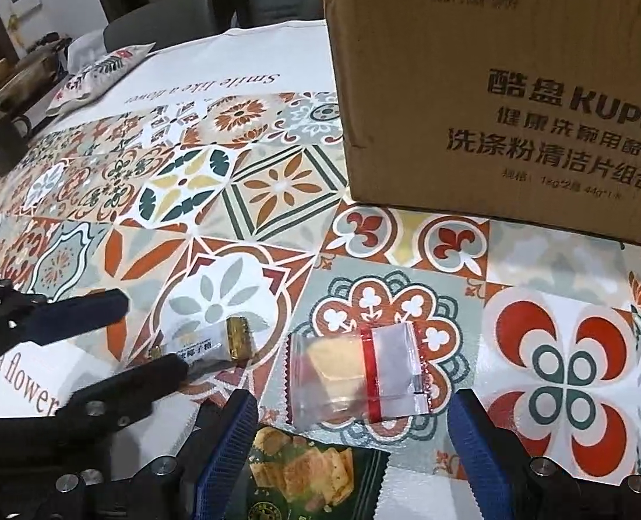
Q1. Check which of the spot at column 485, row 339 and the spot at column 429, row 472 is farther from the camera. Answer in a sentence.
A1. The spot at column 485, row 339 lies farther out.

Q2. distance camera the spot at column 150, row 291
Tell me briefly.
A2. 8.3 inches from the camera.

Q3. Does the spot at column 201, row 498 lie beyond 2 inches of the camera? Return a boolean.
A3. True

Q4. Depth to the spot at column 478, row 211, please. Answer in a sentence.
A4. That's 7.6 inches.

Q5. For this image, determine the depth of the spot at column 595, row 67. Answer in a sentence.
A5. The depth is 3.9 inches.

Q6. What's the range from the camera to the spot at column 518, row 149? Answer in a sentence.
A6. The camera is 5.9 inches from the spot at column 518, row 149.

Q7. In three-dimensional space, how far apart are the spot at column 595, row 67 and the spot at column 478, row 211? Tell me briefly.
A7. ~4.4 inches

